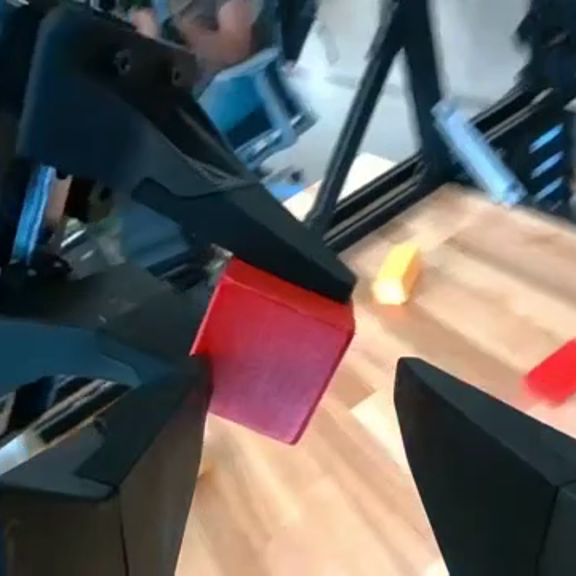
the cube approach-axis distance ahead of gripper	7 mm
the cube up/down offset (gripper frame)	Up 4 mm
the cube offset from gripper (L/R)	Left 8 mm
